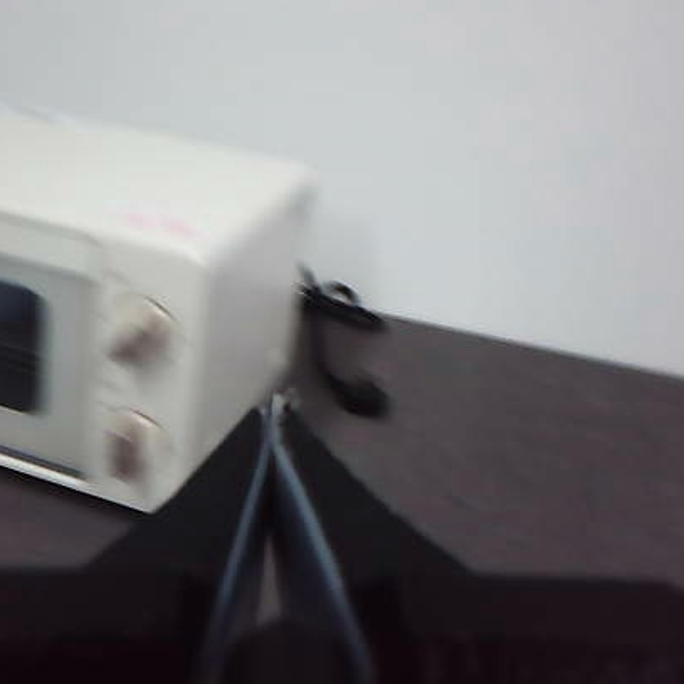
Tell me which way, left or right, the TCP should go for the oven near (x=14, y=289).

Left.

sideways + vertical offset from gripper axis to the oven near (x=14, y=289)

15.1 cm to the left, then 9.3 cm down.

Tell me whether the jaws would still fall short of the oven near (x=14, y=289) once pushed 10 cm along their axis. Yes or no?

Yes.

